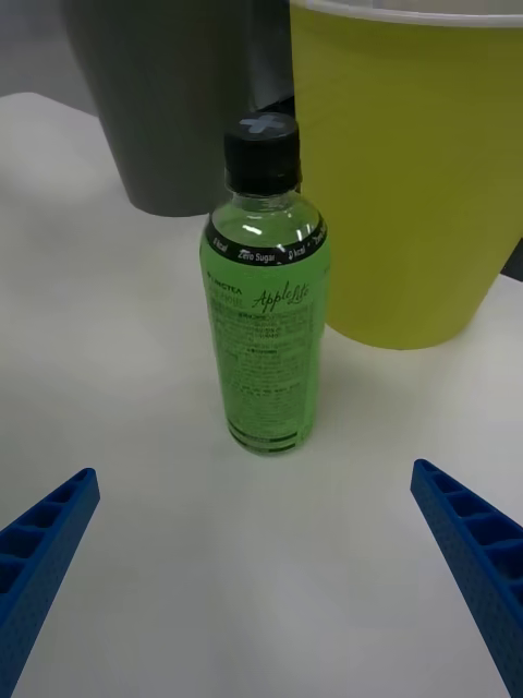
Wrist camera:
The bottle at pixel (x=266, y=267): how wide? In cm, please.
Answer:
5.8 cm
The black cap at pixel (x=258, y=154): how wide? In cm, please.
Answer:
2.8 cm
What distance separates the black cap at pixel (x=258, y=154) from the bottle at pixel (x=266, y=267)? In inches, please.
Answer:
1.7 in
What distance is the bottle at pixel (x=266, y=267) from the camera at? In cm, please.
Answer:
17.9 cm
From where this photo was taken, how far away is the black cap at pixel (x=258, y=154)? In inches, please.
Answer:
6.3 in
